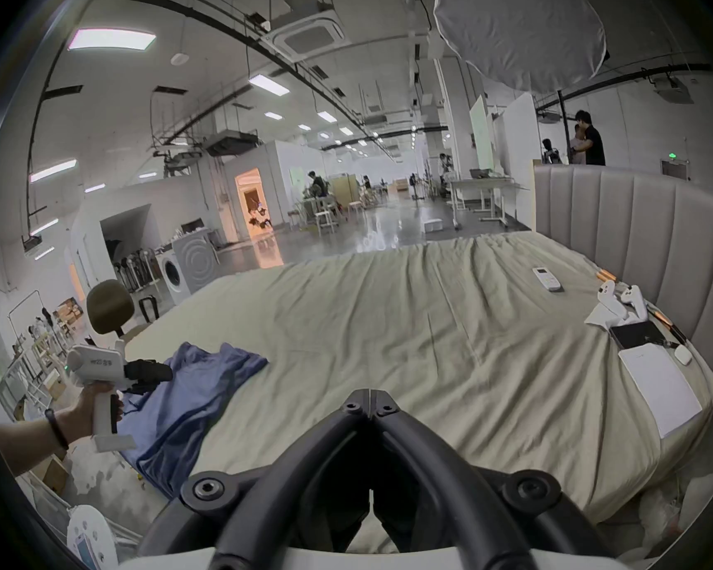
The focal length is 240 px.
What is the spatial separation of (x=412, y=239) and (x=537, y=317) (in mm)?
2877

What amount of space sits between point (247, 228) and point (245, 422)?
7893mm

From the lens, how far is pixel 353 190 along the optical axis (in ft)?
21.41

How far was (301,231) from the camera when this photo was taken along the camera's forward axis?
5.88m

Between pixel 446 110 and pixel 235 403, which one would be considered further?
pixel 446 110

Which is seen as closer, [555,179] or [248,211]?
[555,179]

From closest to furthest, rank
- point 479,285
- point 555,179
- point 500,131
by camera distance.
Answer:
point 479,285
point 555,179
point 500,131

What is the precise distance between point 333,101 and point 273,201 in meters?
3.60

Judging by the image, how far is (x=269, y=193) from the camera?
6.79 m

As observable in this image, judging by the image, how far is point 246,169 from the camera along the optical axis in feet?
21.63

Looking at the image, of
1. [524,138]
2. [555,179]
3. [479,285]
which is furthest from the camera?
[524,138]

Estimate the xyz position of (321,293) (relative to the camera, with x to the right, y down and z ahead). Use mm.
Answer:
(-121, 27, 800)

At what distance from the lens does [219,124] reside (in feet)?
18.20

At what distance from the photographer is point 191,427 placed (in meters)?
0.32

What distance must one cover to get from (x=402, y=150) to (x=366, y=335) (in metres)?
7.51

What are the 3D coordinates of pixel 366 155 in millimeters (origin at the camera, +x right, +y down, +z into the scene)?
(265, -4095, 6709)

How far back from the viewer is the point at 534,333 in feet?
1.27

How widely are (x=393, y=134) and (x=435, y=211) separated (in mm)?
3579

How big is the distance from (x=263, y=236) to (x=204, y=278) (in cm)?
441.0

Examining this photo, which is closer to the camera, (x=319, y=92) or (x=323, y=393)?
(x=323, y=393)

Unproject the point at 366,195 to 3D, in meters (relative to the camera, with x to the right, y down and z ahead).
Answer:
(0.283, -2.666, 6.637)

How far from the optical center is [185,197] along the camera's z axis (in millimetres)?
5930

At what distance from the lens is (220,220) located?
6651mm
